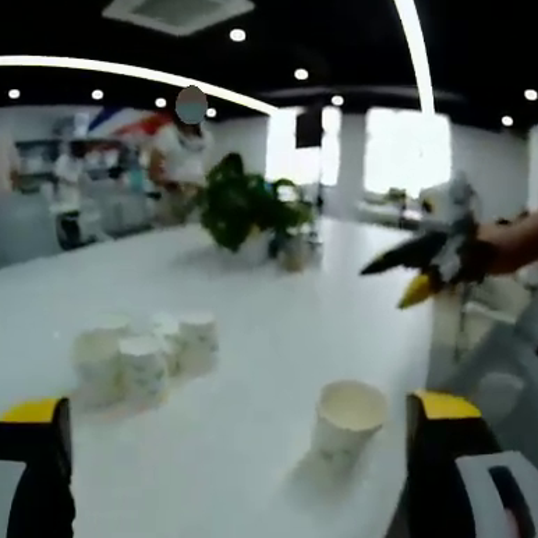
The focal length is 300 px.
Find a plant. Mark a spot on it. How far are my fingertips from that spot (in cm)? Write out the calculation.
Where the fingertips would meet: pixel (226, 387), depth ≈ 12.4 cm
Plant: pixel (239, 202), depth ≈ 77.9 cm
Forward = object depth − fingertip depth = 77.9 − 12.4 = 65.5 cm
Right of the fingertips ≈ 2.2 cm
Down from the fingertips ≈ -23.8 cm
Total distance = √(forward² + right² + down²) = √(65.5² + 2.2² + (-23.8)²) = 69.7 cm
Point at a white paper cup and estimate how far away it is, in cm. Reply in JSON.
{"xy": [350, 411], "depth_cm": 25.2}
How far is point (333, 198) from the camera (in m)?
5.230
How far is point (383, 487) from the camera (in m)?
0.222
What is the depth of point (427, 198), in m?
0.308
